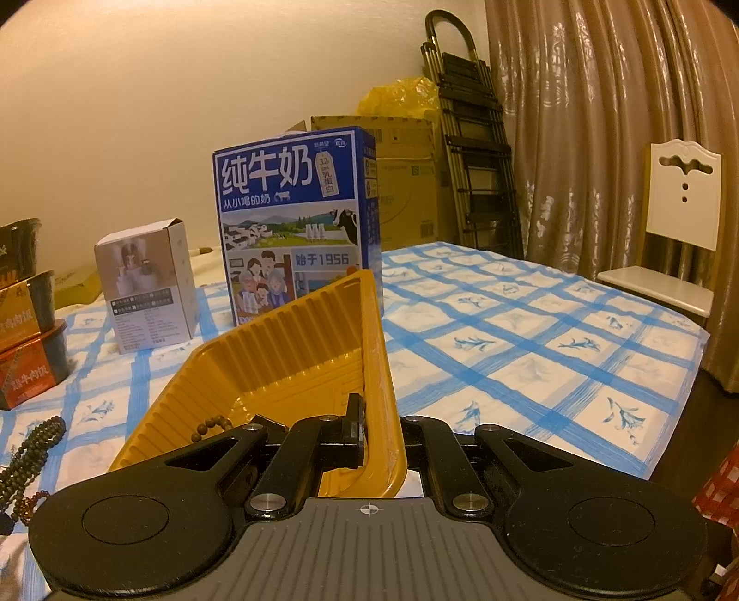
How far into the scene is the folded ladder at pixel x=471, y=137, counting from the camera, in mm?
1451 millimeters
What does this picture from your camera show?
A yellow container is at my gripper in front of a table covered with a blue and white patterned cloth, with cartons, stacked food tubs and beads on it, and a ladder, a white chair and curtains behind.
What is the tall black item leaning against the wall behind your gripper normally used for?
Climbing to reach high places
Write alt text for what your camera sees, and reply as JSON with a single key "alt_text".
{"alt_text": "A robot gripper holding a yellow basket in front of a table with a blue and white checked tablecloth, with boxes, a folded ladder and a curtain in the background."}
